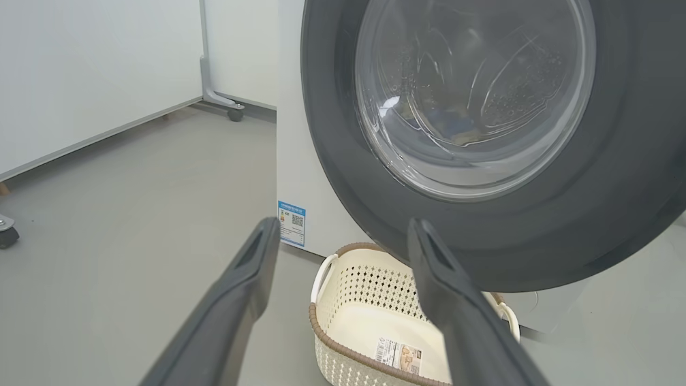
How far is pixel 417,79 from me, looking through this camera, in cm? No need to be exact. 51 centimetres
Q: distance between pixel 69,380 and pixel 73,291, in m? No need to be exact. 0.19 metres
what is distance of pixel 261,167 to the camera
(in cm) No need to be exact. 110 centimetres
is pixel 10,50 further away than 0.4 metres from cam yes
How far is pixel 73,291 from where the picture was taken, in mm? 637 millimetres
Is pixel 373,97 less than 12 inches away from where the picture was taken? no
